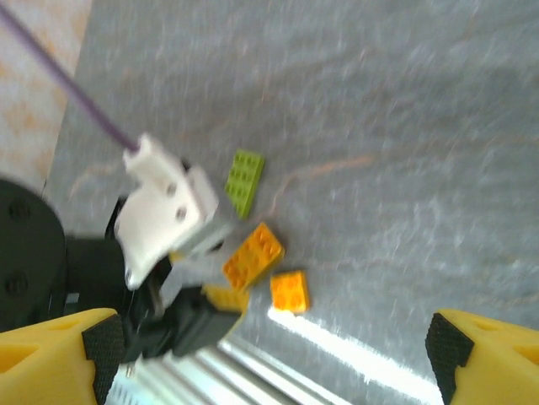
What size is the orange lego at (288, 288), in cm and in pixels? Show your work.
Physical size ≈ 3.2 cm
Edge pixels: (286, 273), (292, 312)
Size in the image = sqrt((292 - 286)^2 + (312 - 273)^2) = 39 px
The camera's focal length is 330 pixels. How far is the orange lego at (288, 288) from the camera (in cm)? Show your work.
Depth = focal length * physical size / size in the image = 330 * 3.2 / 39 = 27.1 cm
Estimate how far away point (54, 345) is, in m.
0.07
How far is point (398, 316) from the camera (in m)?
0.24
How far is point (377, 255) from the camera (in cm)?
25.8
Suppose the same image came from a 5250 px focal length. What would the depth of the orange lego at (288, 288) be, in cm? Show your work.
Depth = focal length * physical size / size in the image = 5250 * 3.2 / 39 = 430.8 cm
